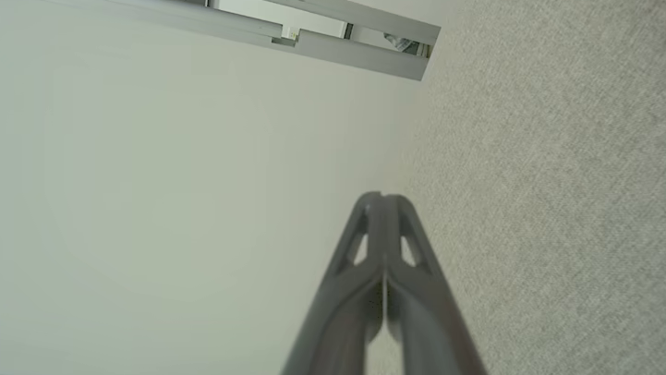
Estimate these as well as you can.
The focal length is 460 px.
> camera to the spot at 564,103 distance pls
I need it in m. No need to be exact.
The spot at 564,103 lies at roughly 0.20 metres from the camera.
> Which is closer to where the photo was taken from, the spot at 18,46 or the spot at 186,174?
In the comparison between the spot at 18,46 and the spot at 186,174, the closer to the camera is the spot at 18,46.
> Could you figure out which of the spot at 582,309 and the spot at 130,199 is farther away?
Given the spot at 582,309 and the spot at 130,199, the farther one from the lens is the spot at 130,199.
> the depth at the spot at 127,83, in m? No need to be exact.
The spot at 127,83 sits 0.70 metres from the camera.
> How far back from the lens is the spot at 474,211, in m? No need to be exact.
From the viewpoint of this photo, the spot at 474,211 is 0.26 metres away.
> Judging from the image, how far is the spot at 127,83 from the spot at 18,46, in m? No need to be exact.
In the real scene, the spot at 127,83 and the spot at 18,46 are separated by 0.15 metres, point to point.
